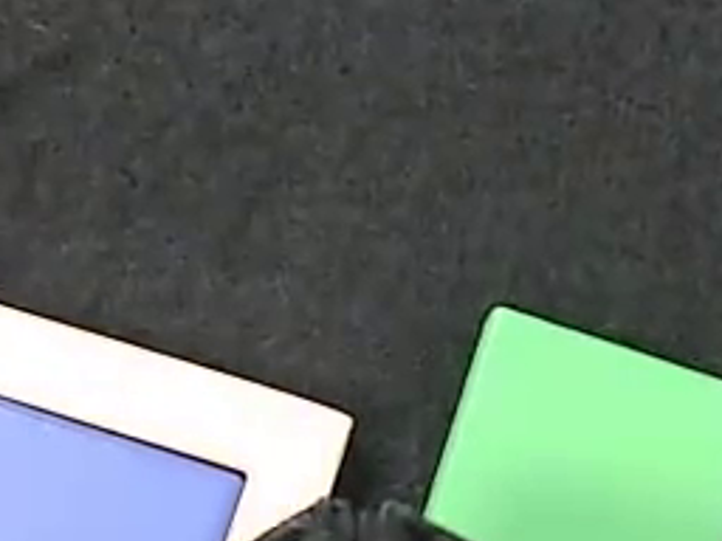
<question>I want to know how far the spot at pixel <399, 424> is from the camera. [centimetres] Roughly is fine. Number only.</question>
<answer>16</answer>
<question>Need to know the nearer one: the spot at pixel <571, 519> or the spot at pixel <692, 4>.</question>
<answer>spot at pixel <571, 519></answer>
<question>From this vantage point, how far off is the spot at pixel <7, 167> (centimetres)? Roughly is fine. Number only.</question>
<answer>16</answer>
<question>I'm checking: the green square at <593, 480> further than 30 centimetres from the camera? (Y/N)</question>
<answer>N</answer>
<question>Where along the depth axis is the spot at pixel <568, 519>, counting from the camera (centimetres)? Roughly is fine. Number only.</question>
<answer>15</answer>
<question>What's the z-distance of the spot at pixel <588, 131> from the camera (centimetres)? Roughly is fine. Number only.</question>
<answer>17</answer>
<question>Tell me the distance between the green square at <593, 480> and the spot at pixel <7, 167>. [centimetres] Roughly is fine. Number only.</question>
<answer>8</answer>
<question>In this picture, how far from the camera is the spot at pixel <133, 393> (centimetres)? Roughly is fine. Number only.</question>
<answer>15</answer>
